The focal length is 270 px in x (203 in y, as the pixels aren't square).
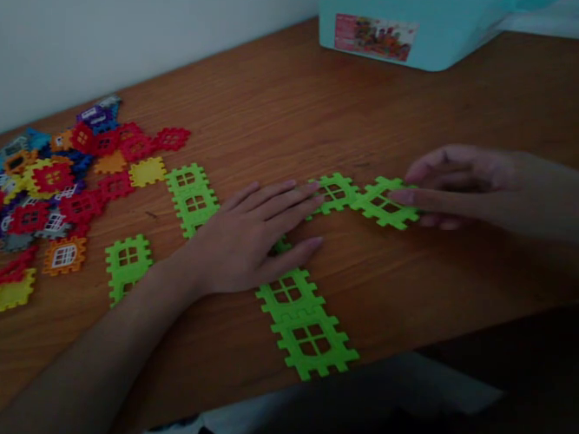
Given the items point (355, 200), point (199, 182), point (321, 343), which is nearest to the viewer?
point (321, 343)

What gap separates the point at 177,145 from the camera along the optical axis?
1.136ft

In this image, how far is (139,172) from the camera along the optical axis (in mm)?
326

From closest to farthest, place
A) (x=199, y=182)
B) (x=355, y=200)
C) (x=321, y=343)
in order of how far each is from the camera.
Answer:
(x=321, y=343) → (x=355, y=200) → (x=199, y=182)

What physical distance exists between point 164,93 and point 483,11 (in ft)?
1.422

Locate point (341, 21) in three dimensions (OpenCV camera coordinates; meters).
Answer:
(0.078, -0.357, 0.340)

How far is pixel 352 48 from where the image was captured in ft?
1.255

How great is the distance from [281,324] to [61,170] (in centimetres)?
36.8

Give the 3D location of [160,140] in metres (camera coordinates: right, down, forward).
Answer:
(-0.188, -0.147, 0.349)

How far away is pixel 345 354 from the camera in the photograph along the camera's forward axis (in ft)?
0.823

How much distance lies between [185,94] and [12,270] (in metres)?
0.420

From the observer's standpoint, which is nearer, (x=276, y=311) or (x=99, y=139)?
(x=276, y=311)

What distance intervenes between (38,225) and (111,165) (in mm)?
139

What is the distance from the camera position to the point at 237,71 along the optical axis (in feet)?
1.357

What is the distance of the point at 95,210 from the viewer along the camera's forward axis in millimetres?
304

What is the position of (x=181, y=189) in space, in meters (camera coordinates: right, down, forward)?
(-0.132, -0.042, 0.312)

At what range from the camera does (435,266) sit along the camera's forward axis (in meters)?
0.277

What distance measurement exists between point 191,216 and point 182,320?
0.423ft

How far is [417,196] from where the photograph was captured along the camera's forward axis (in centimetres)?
24.7

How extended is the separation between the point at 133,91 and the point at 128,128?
0.157 metres

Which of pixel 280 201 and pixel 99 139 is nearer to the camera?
pixel 280 201

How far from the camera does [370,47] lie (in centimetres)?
36.4

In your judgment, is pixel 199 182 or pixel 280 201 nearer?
pixel 280 201
